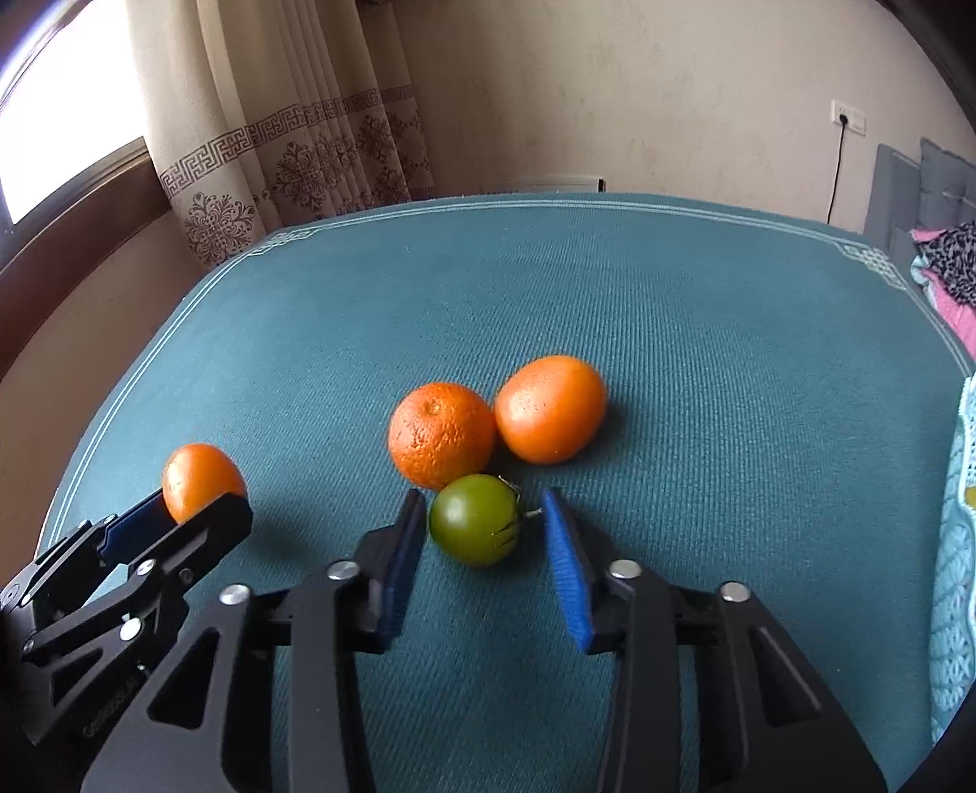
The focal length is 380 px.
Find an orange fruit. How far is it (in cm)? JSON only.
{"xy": [442, 430], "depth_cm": 12.1}
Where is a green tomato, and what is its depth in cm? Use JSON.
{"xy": [476, 513], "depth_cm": 10.7}
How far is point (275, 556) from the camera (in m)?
0.128
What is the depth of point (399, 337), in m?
0.202
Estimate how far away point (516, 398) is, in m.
0.125
